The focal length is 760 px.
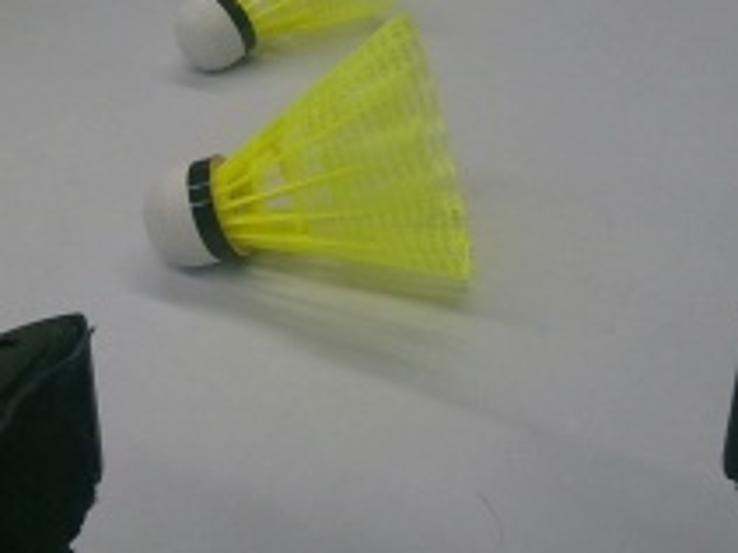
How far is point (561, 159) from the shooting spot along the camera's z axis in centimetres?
23.7

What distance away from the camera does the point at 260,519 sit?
0.146 meters

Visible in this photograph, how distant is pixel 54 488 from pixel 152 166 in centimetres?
17.8

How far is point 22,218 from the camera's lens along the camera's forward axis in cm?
22.3

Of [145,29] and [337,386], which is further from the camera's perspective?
[145,29]

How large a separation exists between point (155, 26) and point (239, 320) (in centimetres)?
18.7

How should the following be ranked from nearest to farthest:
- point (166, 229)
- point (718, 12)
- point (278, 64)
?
point (166, 229) → point (278, 64) → point (718, 12)

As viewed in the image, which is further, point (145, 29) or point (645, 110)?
point (145, 29)

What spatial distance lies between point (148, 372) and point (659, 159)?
16.3 cm

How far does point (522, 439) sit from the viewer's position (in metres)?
0.159

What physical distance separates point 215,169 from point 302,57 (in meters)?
0.123

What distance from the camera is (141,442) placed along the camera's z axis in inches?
6.32

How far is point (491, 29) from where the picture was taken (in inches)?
12.14

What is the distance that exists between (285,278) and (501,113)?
105mm

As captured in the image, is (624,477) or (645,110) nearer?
(624,477)

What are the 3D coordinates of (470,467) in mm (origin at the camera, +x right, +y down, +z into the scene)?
(20, 39, 154)

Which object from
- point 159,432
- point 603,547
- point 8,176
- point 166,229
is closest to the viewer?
point 603,547

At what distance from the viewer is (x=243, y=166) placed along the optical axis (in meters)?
0.184

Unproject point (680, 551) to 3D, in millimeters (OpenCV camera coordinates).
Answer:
(57, 50, 139)

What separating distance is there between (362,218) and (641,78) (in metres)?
0.150

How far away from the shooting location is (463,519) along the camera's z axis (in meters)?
0.145

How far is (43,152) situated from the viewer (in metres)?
0.250

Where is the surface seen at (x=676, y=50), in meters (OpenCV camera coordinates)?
(0.115, -0.084, 0.289)
